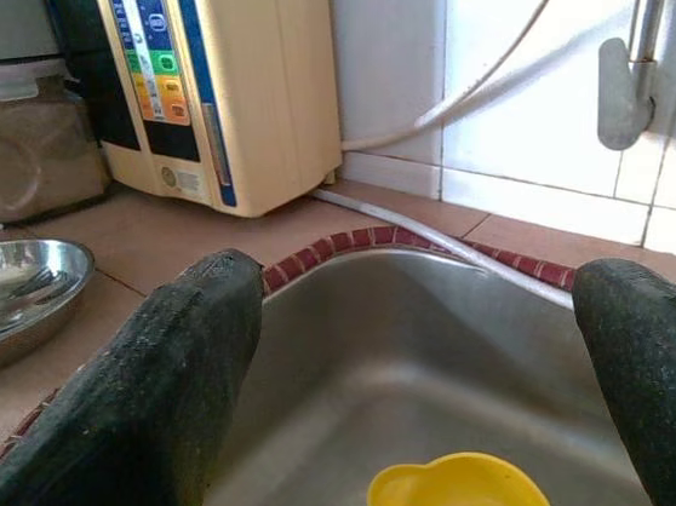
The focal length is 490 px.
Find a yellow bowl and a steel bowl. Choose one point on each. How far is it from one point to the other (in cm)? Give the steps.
Yellow bowl: pixel (462, 496), depth: about 33.9 cm
Steel bowl: pixel (44, 272), depth: about 35.9 cm
Offset in the image plane: about 34.7 cm
Depth offset = 35.9 - 33.9 = 2.0 cm
Straight-line distance = sqrt(offset in the image plane^2 + depth offset^2) = sqrt(34.7^2 + 2.0^2) = 34.8 cm
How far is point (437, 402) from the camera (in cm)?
45.4
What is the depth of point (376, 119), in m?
0.507
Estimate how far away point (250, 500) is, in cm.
37.8
